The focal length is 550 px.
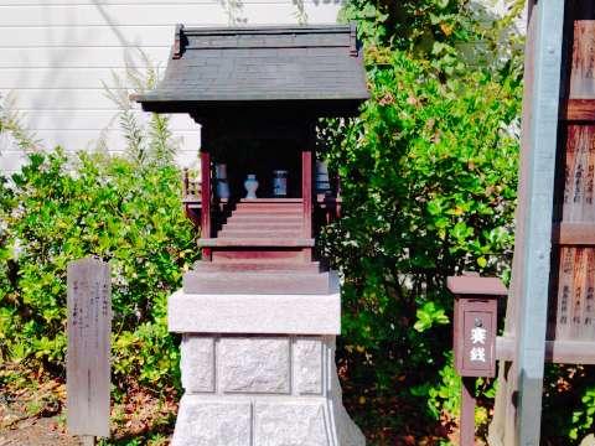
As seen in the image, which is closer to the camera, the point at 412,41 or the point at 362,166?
the point at 362,166

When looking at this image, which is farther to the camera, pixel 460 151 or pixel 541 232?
pixel 460 151

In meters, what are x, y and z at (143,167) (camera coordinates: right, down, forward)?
(-1.61, -0.58, 5.73)

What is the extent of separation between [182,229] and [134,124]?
10.0ft

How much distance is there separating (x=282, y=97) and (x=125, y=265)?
2.35m

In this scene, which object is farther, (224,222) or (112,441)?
(112,441)

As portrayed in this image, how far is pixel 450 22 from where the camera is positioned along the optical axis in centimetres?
635

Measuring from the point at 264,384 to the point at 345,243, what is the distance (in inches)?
70.9

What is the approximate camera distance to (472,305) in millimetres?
3329

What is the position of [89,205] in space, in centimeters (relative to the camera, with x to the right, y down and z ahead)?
(-180, -16, 475)

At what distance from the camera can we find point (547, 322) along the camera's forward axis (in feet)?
11.3

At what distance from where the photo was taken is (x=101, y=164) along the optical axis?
5.61m

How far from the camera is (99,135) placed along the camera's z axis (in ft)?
23.7

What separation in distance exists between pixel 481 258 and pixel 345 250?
3.97 ft

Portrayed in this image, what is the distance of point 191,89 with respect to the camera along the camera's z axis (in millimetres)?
3299

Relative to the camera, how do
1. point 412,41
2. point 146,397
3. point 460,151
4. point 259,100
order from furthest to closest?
1. point 412,41
2. point 146,397
3. point 460,151
4. point 259,100

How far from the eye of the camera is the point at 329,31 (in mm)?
3768

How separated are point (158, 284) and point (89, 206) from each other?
2.96 feet

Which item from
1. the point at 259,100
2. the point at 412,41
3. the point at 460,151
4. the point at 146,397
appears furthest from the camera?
the point at 412,41

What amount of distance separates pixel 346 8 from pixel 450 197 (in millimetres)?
3402

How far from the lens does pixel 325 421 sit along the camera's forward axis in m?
3.62

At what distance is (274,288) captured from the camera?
3.58 m

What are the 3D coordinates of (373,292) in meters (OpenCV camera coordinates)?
(0.66, 0.60, 4.74)
